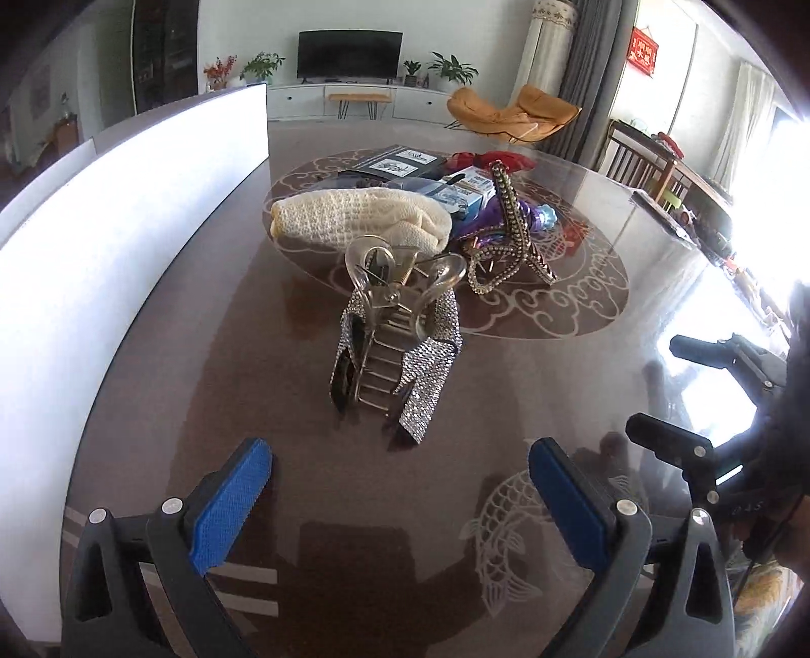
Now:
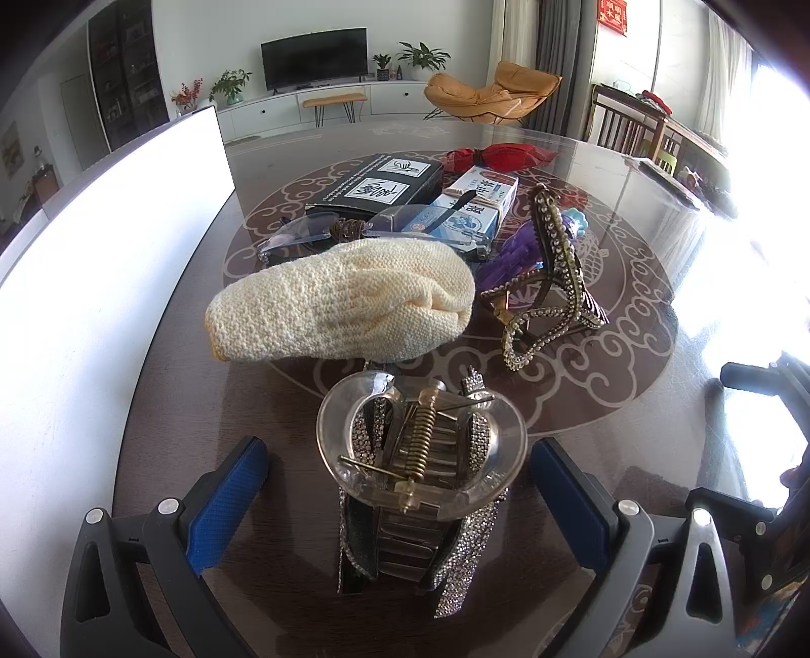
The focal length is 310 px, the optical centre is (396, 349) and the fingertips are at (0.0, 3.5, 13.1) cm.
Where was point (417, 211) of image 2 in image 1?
[420, 185]
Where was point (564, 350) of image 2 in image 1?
[518, 292]
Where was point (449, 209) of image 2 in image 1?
[444, 184]
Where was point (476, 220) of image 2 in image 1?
[463, 198]
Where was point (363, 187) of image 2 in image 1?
[383, 163]
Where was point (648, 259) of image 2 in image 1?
[610, 257]
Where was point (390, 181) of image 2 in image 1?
[403, 163]
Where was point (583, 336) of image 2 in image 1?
[535, 288]
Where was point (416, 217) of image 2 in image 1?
[419, 189]
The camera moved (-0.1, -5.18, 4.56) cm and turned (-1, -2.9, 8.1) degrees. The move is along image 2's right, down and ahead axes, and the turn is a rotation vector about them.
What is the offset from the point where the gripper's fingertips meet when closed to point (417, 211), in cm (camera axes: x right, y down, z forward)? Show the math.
In image 1: (420, 185)
Lens distortion: too large to triangulate
Depth by eye ≈ 15.2 cm
Right of the camera ≈ 1.1 cm
Down from the camera ≈ -7.3 cm
From the fingertips = (right, down, depth) - fingertips = (1.1, -7.3, 15.2) - (0.0, 3.5, 13.1) = (1.1, -10.8, 2.1) cm
Between the fingers? no
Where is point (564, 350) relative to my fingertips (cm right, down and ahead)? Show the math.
In image 1: (518, 292)
Lens distortion: too large to triangulate
Depth by eye ≈ 13.6 cm
Right of the camera ≈ 8.2 cm
Down from the camera ≈ 0.0 cm
From the fingertips = (right, down, depth) - fingertips = (8.2, 0.0, 13.6) - (0.0, 3.5, 13.1) = (8.2, -3.5, 0.5) cm
Between the fingers? no
